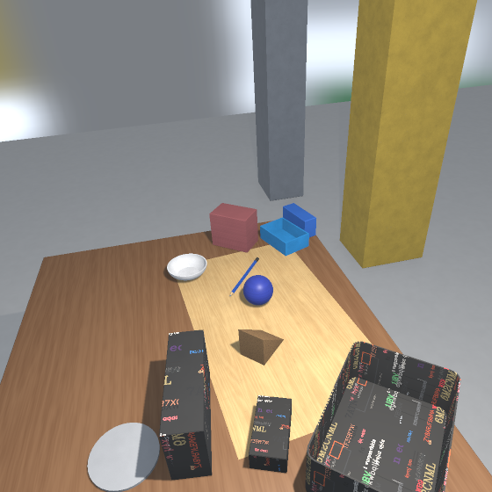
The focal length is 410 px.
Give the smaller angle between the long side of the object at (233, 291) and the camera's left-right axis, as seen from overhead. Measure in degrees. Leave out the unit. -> 65
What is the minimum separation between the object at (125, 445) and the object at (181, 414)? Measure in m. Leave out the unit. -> 0.018
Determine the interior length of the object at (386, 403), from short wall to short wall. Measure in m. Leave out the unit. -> 0.191
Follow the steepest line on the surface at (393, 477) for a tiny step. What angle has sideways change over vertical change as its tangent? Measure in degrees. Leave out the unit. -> 90
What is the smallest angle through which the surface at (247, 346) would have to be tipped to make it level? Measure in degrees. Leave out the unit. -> 90
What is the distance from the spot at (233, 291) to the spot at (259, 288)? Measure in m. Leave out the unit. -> 0.081
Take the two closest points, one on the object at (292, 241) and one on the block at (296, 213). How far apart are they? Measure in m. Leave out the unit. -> 0.010
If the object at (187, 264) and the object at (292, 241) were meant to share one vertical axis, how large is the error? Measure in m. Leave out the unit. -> 0.240
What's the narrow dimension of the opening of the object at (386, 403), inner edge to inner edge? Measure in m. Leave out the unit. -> 0.136
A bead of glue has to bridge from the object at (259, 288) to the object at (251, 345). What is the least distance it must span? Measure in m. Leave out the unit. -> 0.053
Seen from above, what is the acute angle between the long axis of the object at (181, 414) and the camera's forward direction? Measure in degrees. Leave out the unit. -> 3
